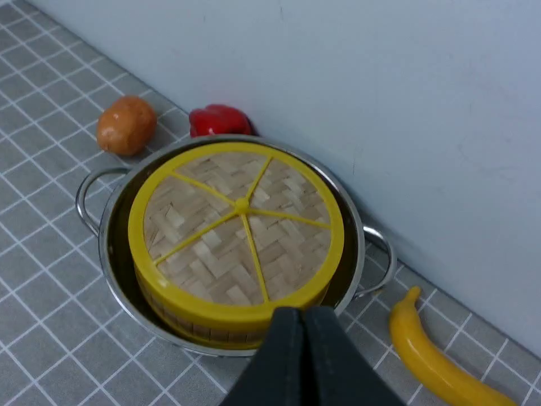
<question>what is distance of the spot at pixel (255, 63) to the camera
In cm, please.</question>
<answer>58.2 cm.</answer>
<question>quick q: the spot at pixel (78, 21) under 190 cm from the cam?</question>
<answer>Yes.</answer>
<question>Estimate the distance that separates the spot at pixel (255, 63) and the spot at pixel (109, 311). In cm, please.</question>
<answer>31.9 cm.</answer>
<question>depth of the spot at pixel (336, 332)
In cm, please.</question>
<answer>10.0 cm.</answer>
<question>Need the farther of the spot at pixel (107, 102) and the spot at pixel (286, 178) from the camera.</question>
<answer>The spot at pixel (107, 102).</answer>
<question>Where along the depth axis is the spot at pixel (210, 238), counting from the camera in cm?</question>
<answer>50.7 cm.</answer>
